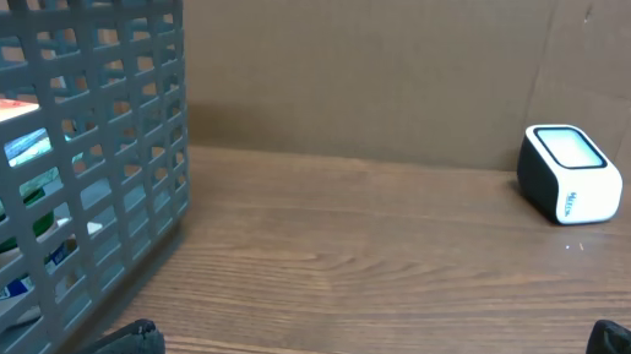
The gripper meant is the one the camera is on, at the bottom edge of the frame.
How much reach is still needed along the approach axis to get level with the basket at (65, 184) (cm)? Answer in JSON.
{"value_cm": 13.9}
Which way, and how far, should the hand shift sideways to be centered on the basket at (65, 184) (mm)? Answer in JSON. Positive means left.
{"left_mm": 176}
